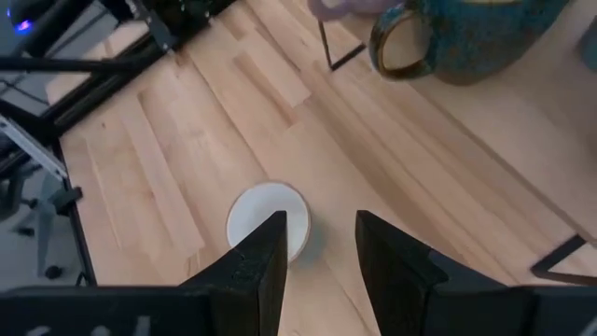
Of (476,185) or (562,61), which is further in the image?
(476,185)

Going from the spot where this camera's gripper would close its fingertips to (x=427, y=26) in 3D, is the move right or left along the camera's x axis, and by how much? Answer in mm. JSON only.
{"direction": "right", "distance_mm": 86}

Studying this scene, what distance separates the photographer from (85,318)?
0.117 feet

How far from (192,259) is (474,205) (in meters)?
0.397

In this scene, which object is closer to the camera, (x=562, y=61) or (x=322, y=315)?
(x=562, y=61)

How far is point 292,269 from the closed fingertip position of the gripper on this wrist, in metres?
0.322

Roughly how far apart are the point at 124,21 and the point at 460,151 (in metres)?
0.789

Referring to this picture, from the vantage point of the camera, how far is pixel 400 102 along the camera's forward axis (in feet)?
1.471

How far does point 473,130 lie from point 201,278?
0.270 metres

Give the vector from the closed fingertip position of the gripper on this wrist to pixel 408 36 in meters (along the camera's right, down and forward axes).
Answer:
(0.076, -0.122, 0.124)

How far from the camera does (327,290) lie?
0.387m

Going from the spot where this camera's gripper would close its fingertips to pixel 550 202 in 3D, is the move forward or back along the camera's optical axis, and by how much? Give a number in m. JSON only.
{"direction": "forward", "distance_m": 0.119}

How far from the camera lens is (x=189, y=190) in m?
0.501

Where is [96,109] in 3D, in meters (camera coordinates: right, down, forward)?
(-0.429, -0.129, 0.644)

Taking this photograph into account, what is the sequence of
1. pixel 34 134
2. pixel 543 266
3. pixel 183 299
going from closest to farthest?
pixel 183 299, pixel 543 266, pixel 34 134

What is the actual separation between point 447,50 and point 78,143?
692 millimetres

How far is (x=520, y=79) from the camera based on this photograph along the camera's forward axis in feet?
0.865

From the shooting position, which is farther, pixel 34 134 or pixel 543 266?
pixel 34 134

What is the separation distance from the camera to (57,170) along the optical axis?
0.599 meters

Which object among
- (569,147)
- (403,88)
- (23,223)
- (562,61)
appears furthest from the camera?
(23,223)

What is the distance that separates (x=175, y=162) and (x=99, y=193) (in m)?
0.166

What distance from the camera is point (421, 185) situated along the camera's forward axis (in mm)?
399

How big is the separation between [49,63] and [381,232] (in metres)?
0.687

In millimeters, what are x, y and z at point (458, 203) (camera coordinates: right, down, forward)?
(204, 42, 379)

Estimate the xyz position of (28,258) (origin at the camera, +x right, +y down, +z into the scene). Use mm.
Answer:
(-1404, 461, 1570)

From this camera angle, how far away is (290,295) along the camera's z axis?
0.398 m

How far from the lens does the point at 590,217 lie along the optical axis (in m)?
0.216
